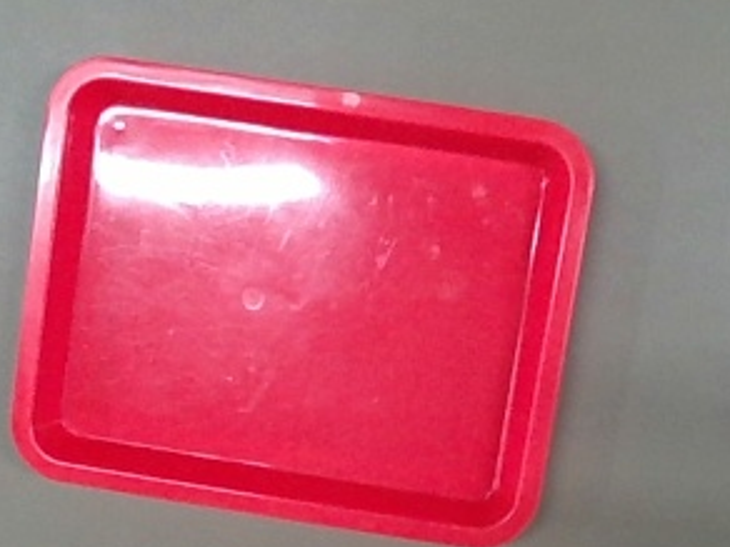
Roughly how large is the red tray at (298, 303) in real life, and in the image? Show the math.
Real span ≈ 33.3 cm
Opposite edges: (30, 259), (564, 343)
Span in the image = √((564 − 30)² + (343 − 259)²) = 541 px
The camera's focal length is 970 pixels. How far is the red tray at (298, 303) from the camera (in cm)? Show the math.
Distance from the camera = focal length × real span / span in the image = 970 × 33.3 / 541 = 59.7 cm
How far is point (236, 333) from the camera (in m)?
0.63
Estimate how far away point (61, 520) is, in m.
0.65
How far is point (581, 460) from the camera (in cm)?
62.6
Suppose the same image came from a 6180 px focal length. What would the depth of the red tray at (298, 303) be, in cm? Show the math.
Distance from the camera = focal length × real span / span in the image = 6180 × 33.3 / 541 = 380.4 cm
